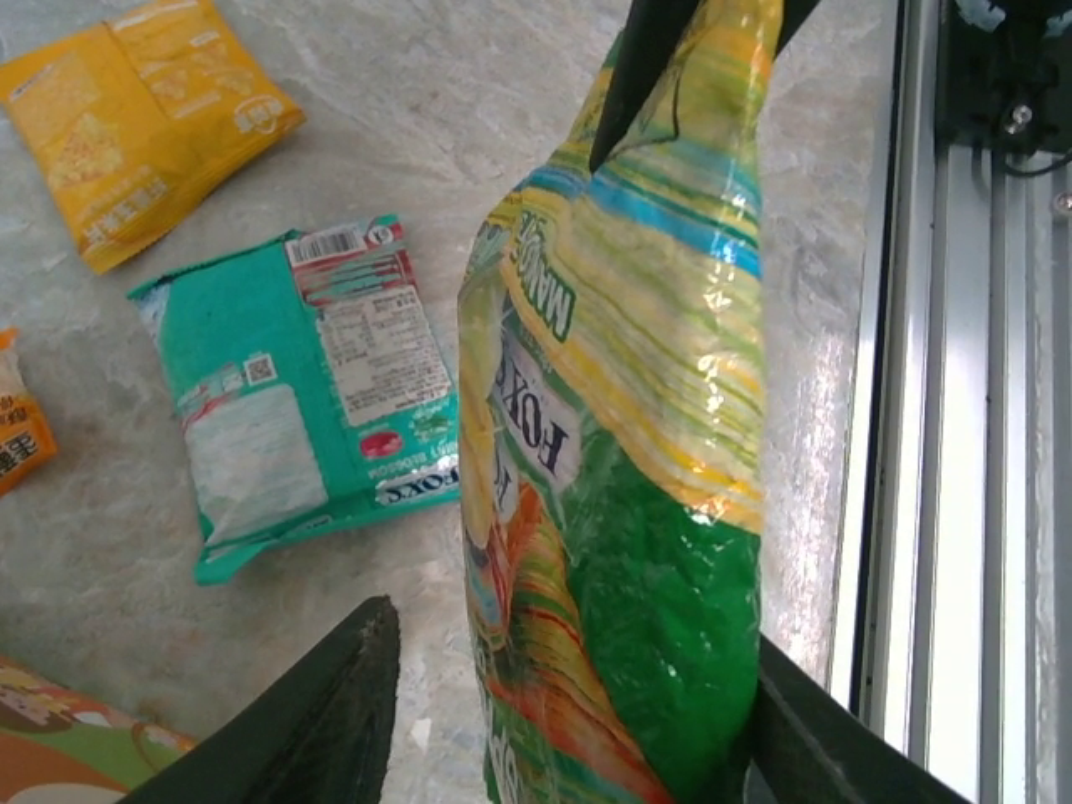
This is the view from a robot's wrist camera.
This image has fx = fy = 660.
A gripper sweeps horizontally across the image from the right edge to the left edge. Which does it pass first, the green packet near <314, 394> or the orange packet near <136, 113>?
The green packet.

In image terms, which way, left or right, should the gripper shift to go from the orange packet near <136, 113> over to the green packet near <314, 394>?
Right.

